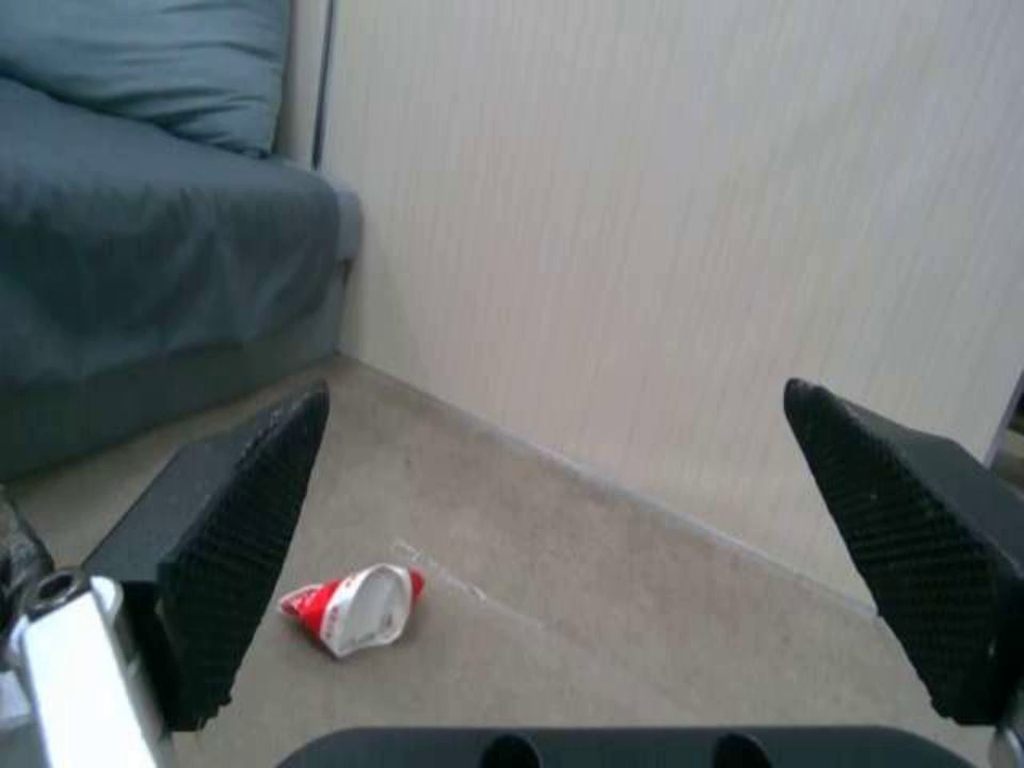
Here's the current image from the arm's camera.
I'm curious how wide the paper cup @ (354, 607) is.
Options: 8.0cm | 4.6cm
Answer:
8.0cm
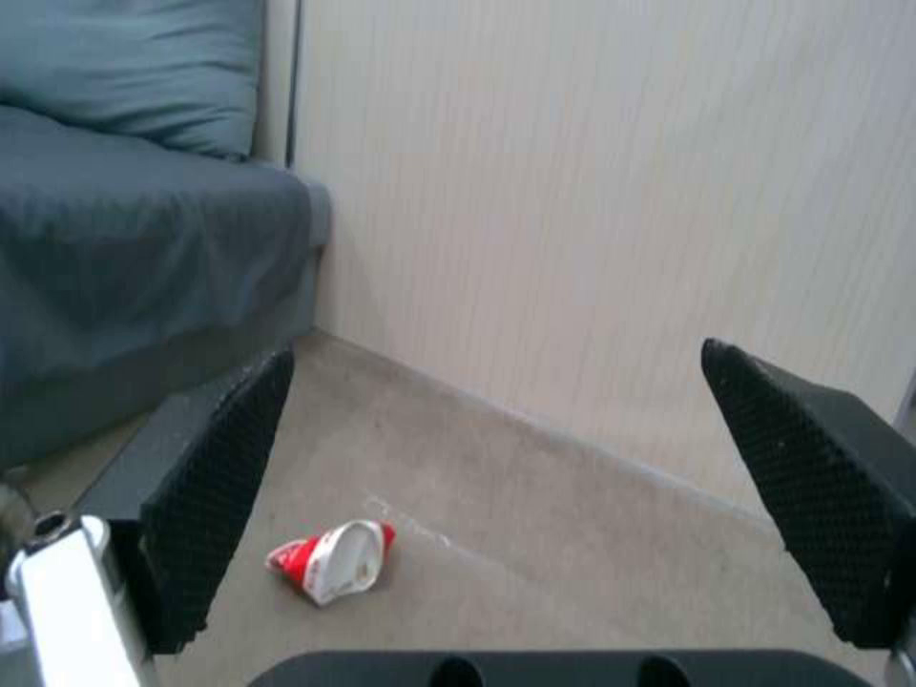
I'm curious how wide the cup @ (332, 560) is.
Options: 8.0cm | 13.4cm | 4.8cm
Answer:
8.0cm
